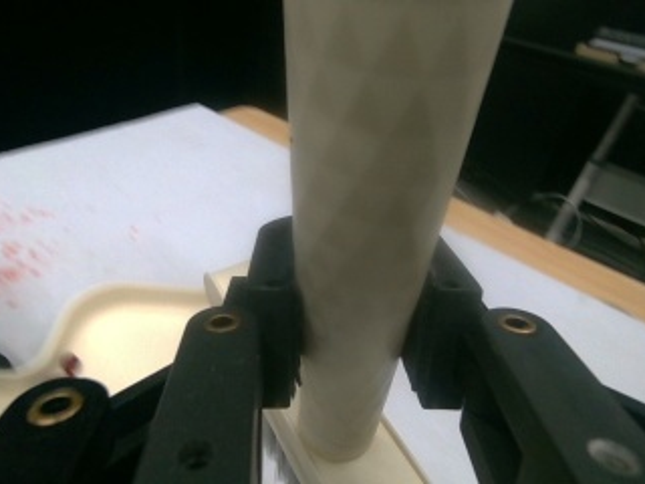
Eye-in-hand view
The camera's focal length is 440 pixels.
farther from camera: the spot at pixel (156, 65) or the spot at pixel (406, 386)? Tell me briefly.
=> The spot at pixel (156, 65), I'd say.
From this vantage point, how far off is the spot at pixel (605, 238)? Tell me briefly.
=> The spot at pixel (605, 238) sits about 72.5 inches away.
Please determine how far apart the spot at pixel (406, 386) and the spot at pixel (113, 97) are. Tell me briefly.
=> Somewhere around 46.4 inches.
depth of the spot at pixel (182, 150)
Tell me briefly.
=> I'd estimate 19.6 inches.
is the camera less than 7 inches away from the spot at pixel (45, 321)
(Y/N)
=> N.
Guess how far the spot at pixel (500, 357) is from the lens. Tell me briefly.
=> Somewhere near 2.5 inches.
